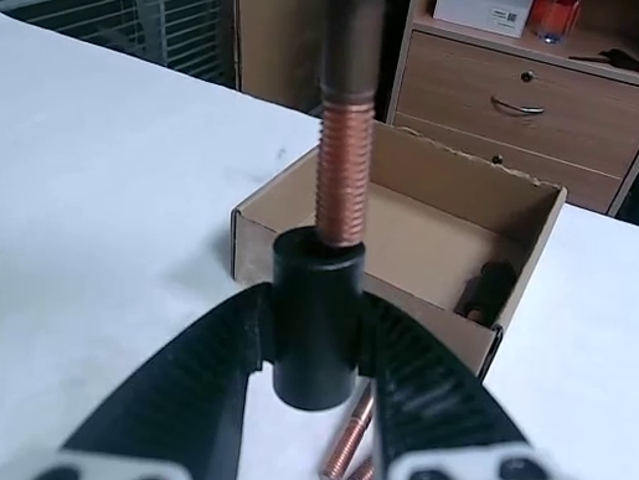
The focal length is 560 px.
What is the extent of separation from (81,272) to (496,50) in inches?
38.42

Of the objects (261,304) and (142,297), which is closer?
(261,304)

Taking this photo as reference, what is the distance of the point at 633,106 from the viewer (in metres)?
1.022

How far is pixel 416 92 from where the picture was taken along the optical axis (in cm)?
119.7

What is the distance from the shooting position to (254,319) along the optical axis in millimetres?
124

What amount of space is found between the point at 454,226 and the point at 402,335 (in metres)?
0.291

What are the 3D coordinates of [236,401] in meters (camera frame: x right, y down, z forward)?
(-0.015, 0.030, 0.105)

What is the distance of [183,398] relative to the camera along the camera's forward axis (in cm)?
9.7

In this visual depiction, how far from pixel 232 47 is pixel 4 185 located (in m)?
0.865

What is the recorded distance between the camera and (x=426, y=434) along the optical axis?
8.7cm

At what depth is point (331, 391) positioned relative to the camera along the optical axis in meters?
0.135

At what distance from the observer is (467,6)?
1.113 metres

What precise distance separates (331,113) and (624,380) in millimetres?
275

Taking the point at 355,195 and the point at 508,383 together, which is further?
the point at 508,383

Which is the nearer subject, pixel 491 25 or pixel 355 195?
pixel 355 195

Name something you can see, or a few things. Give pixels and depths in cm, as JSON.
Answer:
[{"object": "smooth black cylindrical sleeve", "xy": [315, 292], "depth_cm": 12.0}]

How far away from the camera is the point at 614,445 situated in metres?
0.272

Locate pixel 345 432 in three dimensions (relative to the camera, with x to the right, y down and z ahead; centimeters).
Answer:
(1.2, 8.6, 25.5)
